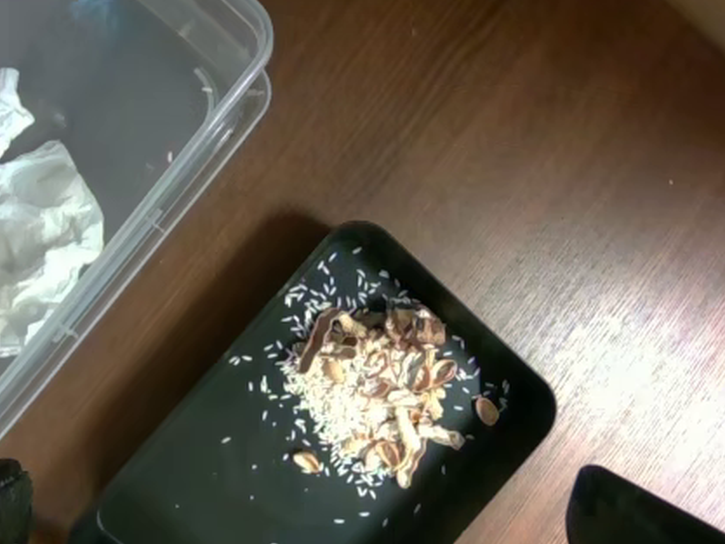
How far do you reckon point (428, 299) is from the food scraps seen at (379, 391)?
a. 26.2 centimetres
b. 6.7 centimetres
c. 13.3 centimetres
b.
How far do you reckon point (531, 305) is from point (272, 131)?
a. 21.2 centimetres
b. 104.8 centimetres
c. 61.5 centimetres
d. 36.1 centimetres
a.
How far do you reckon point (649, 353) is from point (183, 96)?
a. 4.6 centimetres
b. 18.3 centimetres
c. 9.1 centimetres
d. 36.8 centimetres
d.
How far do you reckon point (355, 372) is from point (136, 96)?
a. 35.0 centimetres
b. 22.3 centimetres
b.
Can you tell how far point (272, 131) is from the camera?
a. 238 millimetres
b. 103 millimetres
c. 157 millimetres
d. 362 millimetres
d.
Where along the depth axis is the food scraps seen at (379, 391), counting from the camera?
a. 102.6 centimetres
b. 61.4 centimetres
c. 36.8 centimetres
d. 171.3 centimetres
c.
